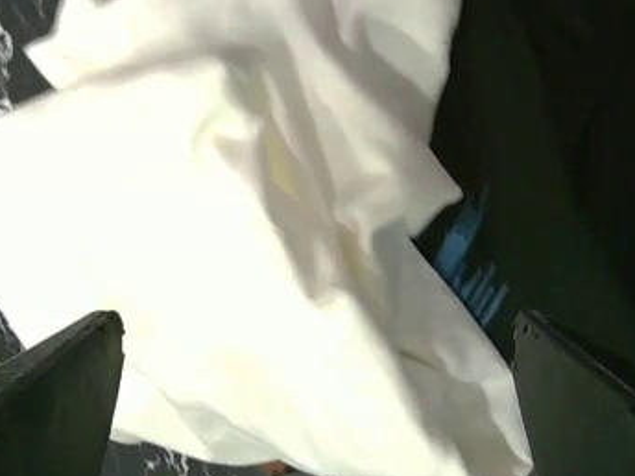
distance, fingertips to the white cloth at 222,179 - 85 millimeters
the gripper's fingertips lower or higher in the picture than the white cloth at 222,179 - lower
